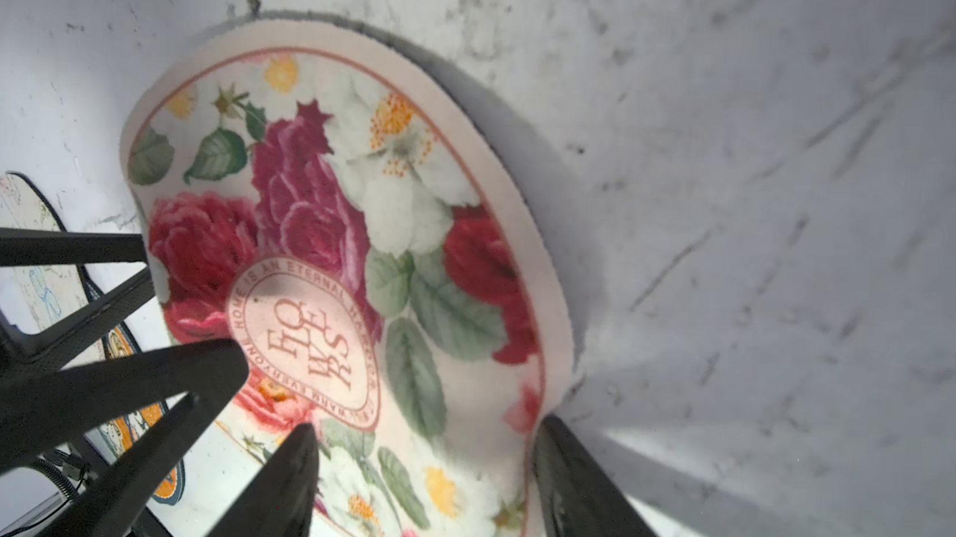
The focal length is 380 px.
Is my end effector aligned on the floral coaster at x=358, y=222 inside 2 centimeters?
[A] Yes
[B] No
B
If we only count the gripper's forward direction, how far is the floral coaster at x=358, y=222 from the fingertips?
[A] 1.3 centimeters
[B] 0.7 centimeters
[C] 2.5 centimeters
C
